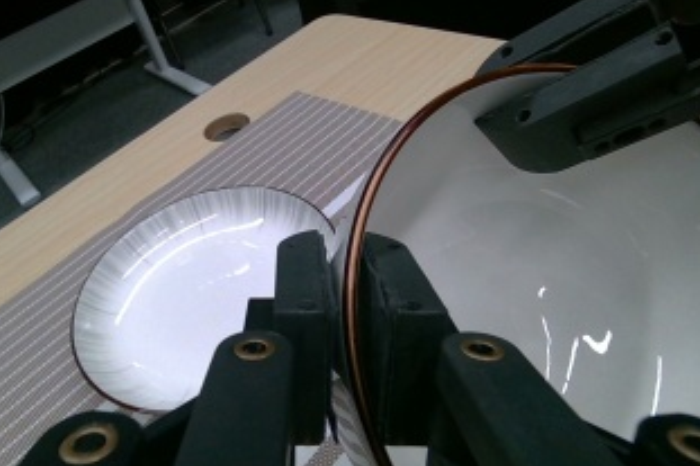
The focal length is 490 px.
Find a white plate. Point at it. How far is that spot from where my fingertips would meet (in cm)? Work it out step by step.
Where the fingertips would meet: pixel (338, 282), depth ≈ 11.4 cm
White plate: pixel (172, 282), depth ≈ 35.5 cm
Forward = object depth - fingertip depth = 35.5 - 11.4 = 24.1 cm
Right of the fingertips ≈ -10.0 cm
Down from the fingertips ≈ 1.6 cm
Straight-line distance = sqrt(forward^2 + right^2 + down^2) = sqrt(24.1^2 + (-10.0)^2 + 1.6^2) = 26.1 cm
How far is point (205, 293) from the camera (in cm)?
34.2
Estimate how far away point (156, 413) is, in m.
0.258
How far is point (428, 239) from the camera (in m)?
0.135
